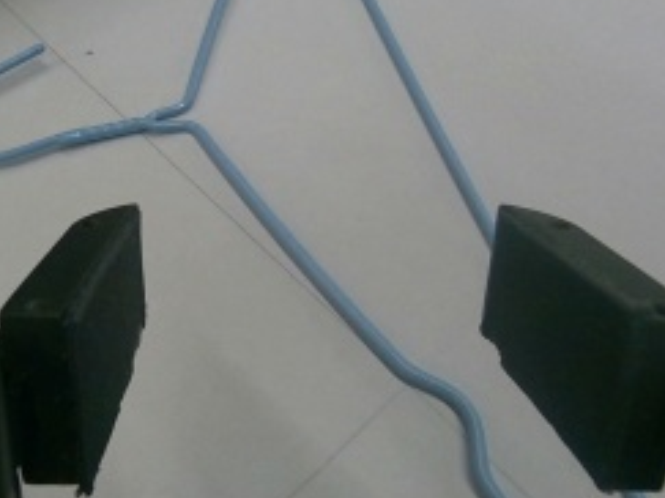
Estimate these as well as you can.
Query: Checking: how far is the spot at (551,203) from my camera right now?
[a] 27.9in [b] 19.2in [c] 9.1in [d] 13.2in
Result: [c]
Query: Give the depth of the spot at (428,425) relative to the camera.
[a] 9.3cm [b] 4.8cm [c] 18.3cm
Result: [c]
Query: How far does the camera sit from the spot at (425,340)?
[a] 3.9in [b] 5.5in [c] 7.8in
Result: [c]
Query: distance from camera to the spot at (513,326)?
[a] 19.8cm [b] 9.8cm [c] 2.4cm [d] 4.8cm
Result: [b]
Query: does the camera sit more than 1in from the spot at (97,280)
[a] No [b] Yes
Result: [b]
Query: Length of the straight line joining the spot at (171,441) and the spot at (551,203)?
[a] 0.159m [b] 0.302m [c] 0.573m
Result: [a]
